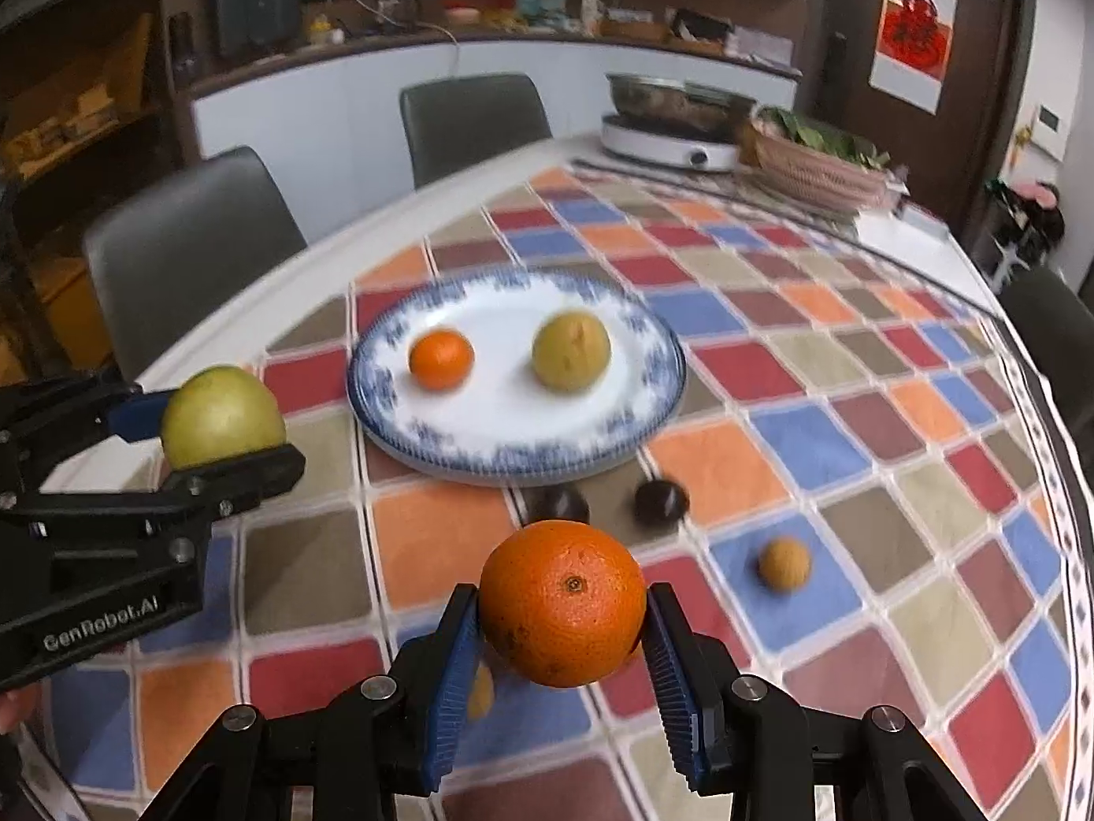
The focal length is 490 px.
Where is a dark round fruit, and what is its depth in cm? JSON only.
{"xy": [662, 501], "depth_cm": 22.5}
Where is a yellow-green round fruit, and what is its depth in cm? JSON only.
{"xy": [220, 412], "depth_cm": 12.7}
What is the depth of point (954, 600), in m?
0.211
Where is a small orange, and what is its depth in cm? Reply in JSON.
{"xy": [439, 362], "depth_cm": 27.3}
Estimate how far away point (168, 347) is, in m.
0.573
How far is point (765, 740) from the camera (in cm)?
6.0
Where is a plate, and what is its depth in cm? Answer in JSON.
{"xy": [500, 430], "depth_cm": 27.4}
